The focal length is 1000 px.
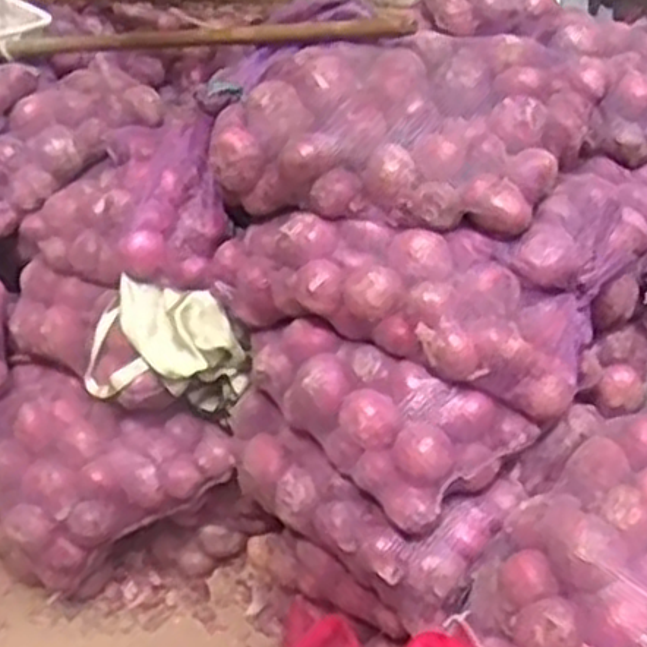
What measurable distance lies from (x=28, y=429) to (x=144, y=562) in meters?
0.37

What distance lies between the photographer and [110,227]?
5.990 feet

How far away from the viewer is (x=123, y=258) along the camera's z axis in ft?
5.90

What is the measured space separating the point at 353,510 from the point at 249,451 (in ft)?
0.93

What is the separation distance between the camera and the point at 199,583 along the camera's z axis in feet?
6.61

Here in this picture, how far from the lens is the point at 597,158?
163.7 centimetres

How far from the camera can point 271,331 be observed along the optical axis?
5.577 feet

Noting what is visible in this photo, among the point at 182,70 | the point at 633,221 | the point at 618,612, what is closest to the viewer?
the point at 618,612

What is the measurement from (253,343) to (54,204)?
514 millimetres

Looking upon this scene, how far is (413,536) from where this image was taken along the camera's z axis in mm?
1503

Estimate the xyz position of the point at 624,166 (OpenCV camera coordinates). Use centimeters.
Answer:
(51.0, -26.6, 168.0)

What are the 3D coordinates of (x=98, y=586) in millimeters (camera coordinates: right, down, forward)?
(-442, 515, 2025)

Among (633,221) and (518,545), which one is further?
(633,221)

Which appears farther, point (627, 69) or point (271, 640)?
point (271, 640)

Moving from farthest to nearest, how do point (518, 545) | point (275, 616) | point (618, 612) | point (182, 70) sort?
point (182, 70)
point (275, 616)
point (518, 545)
point (618, 612)

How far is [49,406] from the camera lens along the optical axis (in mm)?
2003

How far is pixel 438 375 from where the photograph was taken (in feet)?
4.79

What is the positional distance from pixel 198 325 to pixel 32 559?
56.1 cm

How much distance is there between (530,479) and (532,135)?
0.54 m

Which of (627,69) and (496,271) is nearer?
(496,271)

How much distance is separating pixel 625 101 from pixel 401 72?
16.27 inches

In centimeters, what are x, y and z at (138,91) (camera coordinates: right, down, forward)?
(-39.7, -49.7, 213.3)

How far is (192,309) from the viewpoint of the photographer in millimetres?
1755
